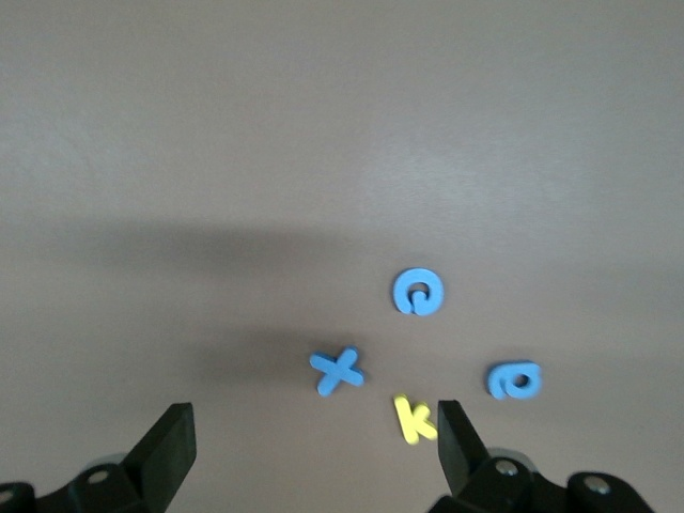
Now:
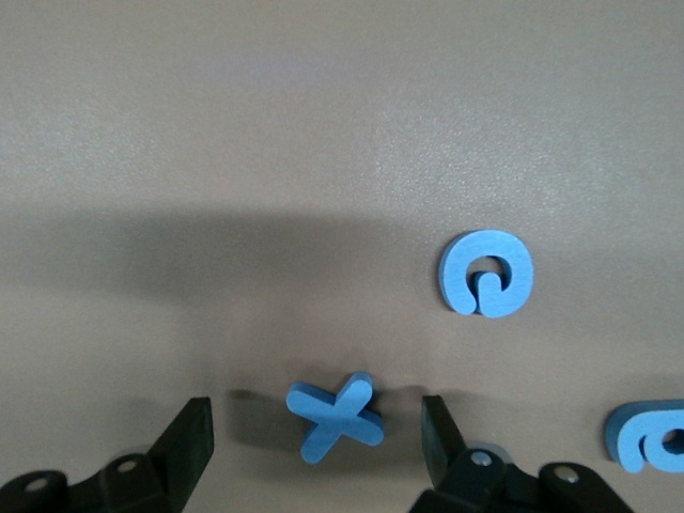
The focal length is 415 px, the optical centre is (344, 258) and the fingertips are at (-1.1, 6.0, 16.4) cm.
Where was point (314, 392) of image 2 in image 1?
[325, 356]
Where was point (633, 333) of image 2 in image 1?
[498, 324]
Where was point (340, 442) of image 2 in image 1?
[339, 384]
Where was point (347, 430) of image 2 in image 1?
[343, 377]
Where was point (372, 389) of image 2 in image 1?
[357, 354]
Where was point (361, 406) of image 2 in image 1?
[351, 364]
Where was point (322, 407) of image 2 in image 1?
[329, 364]
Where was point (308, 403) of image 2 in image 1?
[321, 362]
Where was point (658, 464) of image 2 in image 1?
[512, 394]
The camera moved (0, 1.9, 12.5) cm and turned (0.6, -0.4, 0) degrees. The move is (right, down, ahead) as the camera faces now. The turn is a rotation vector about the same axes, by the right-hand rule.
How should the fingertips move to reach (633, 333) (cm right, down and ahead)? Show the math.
Same point in image 1: (498, 324)
Lens distortion: small
With the camera's turn undone = (498, 324) rotated by (-0.6, 0.4, 0) degrees = (502, 329)
Parallax in x = 502 - 633 = -131 px
Pixels from centre = 502 - 344 = 158 px
Depth = (focal length * move right - pixels from centre * move ahead) / parallax = (415 * 0 - 158 * 12.5) / (-131) = (0 - 1975) / (-131) = -1975 / (-131) = 15.1 cm
Right of the camera ~ 10.7 cm
Down from the camera ~ 2.8 cm
From the fingertips = (right, down, depth) - fingertips = (10.7, 2.8, 15.1) - (-1.1, 6.0, 16.4) = (11.8, -3.2, -1.3) cm
Between the fingers? no
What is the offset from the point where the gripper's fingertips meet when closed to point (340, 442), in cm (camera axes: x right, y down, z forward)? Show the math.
Same point in image 1: (339, 384)
Lens distortion: small
With the camera's turn undone = (339, 384) rotated by (-0.6, 0.4, 0) degrees = (342, 389)
Parallax in y = 389 - 442 = -53 px
Pixels from centre = 389 - 258 = 131 px
Depth = (focal length * move down - pixels from centre * move ahead) / parallax = (415 * 1.9 - 131 * 12.5) / (-53) = (788.5 - 1637.5) / (-53) = -849 / (-53) = 16.0 cm
Right of the camera = (x - centre x) * depth / focal length = (340 - 344) * 16.0 / 415 = -0.2 cm
Down from the camera = (y - centre y) * depth / focal length = (442 - 258) * 16.0 / 415 = 7.1 cm
From the fingertips = (right, down, depth) - fingertips = (-0.2, 7.1, 16.0) - (-1.1, 6.0, 16.4) = (0.9, 1.1, -0.4) cm
Between the fingers? maybe
